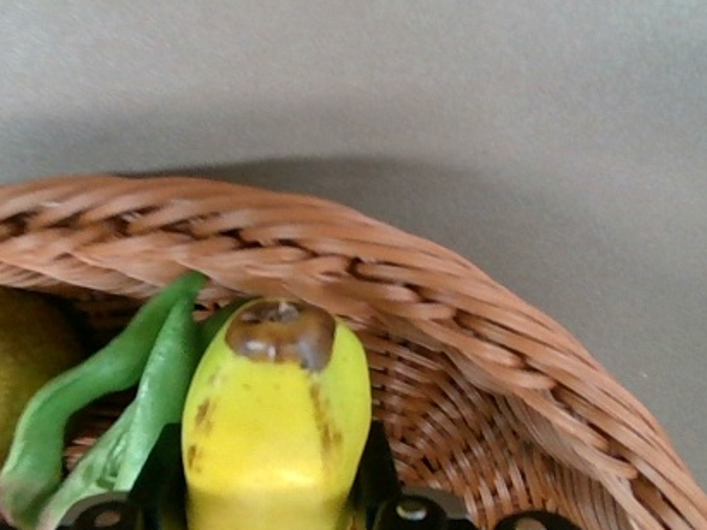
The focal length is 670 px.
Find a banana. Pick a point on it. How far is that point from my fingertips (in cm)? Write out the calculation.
Where the fingertips would meet: pixel (273, 456), depth ≈ 16.4 cm
Banana: pixel (276, 410), depth ≈ 12.6 cm
Ahead = object depth - fingertip depth = 12.6 - 16.4 = -3.8 cm
Right of the fingertips ≈ 0.3 cm
Down from the fingertips ≈ -2.3 cm
Total distance = sqrt(ahead^2 + right^2 + down^2) = sqrt((-3.8)^2 + 0.3^2 + (-2.3)^2) = 4.5 cm
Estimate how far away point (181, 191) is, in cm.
13.3
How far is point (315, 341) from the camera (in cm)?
13.0
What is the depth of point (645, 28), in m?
0.17
